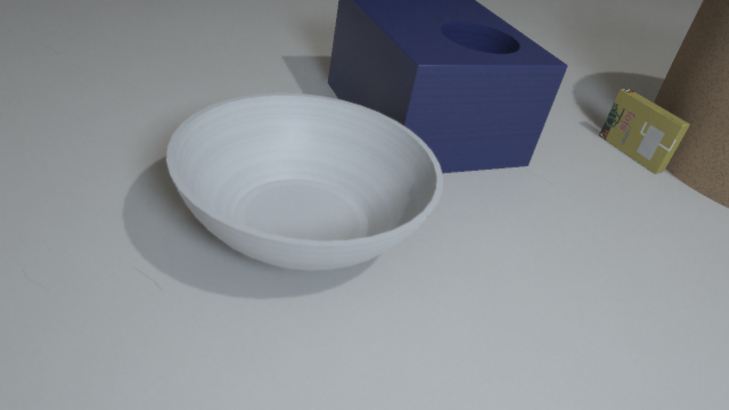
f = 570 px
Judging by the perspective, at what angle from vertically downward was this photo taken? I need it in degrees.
approximately 54°
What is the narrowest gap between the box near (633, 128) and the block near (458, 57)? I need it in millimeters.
approximately 84 millimetres
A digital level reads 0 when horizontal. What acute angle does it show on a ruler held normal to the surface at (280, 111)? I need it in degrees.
approximately 21°
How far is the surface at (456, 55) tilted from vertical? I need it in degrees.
approximately 90°
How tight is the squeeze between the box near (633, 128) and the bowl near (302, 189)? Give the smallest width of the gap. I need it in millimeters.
approximately 190 millimetres
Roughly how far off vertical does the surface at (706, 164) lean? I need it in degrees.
approximately 2°
